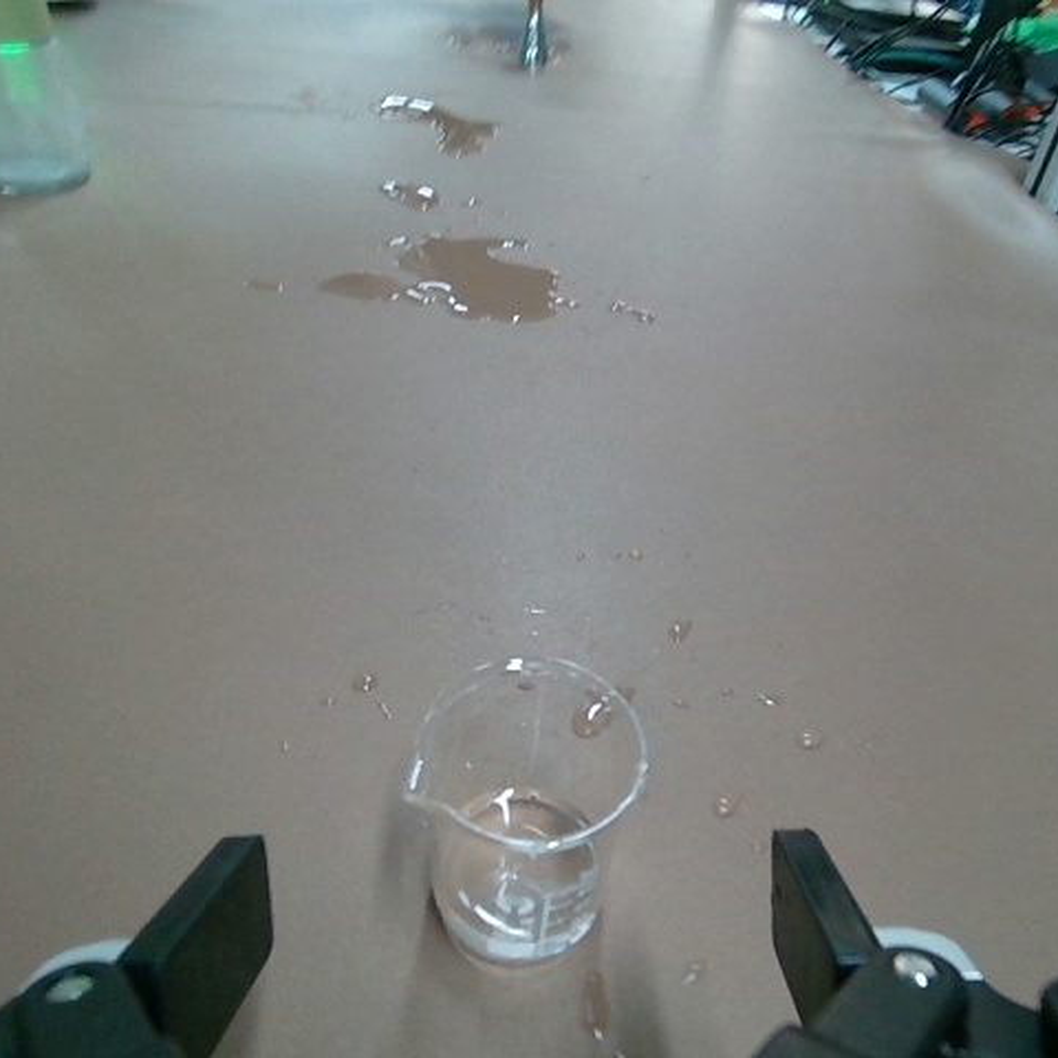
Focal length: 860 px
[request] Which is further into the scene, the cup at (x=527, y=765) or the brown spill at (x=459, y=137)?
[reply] brown spill
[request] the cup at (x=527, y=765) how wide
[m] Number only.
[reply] 0.060
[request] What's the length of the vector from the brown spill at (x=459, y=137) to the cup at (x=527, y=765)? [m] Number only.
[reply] 0.625
